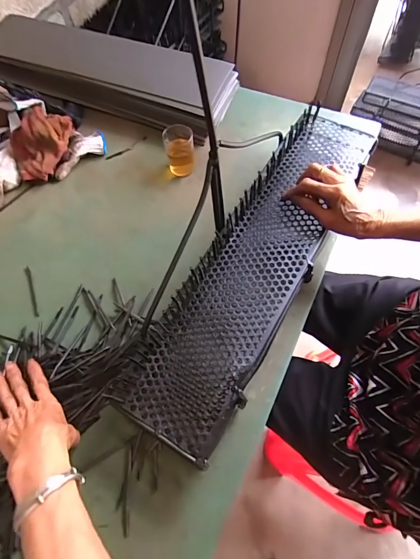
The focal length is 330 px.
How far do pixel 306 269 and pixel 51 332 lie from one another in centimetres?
42.3

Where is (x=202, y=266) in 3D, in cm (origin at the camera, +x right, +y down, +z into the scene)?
(-1.2, -1.9, 49.2)

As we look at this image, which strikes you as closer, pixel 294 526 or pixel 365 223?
pixel 365 223

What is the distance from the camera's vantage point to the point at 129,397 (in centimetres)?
42.3

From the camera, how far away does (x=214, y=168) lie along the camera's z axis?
41.1 centimetres

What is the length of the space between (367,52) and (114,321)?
2.100m

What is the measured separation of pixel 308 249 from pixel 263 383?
0.214 meters

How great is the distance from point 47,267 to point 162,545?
47.9 centimetres

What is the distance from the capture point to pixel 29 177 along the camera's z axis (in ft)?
2.233

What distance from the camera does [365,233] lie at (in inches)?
19.23

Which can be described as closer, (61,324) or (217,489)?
(217,489)

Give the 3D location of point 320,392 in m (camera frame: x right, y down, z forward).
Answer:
(0.183, 0.186, 0.541)

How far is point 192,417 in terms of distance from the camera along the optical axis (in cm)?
40.6

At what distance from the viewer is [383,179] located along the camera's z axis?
4.421 feet

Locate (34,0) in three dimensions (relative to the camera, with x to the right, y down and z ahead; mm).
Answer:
(-576, -918, 1076)

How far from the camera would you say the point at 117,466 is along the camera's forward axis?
0.452 metres

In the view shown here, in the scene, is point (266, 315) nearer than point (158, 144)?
Yes

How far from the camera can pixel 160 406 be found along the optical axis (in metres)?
0.419

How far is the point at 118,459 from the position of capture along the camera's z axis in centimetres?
45.5

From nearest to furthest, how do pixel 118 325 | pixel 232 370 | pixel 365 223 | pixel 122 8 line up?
1. pixel 232 370
2. pixel 365 223
3. pixel 118 325
4. pixel 122 8

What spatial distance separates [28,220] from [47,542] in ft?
1.879

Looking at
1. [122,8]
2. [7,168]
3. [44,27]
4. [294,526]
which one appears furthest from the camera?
[122,8]

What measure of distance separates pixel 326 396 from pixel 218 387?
0.217m
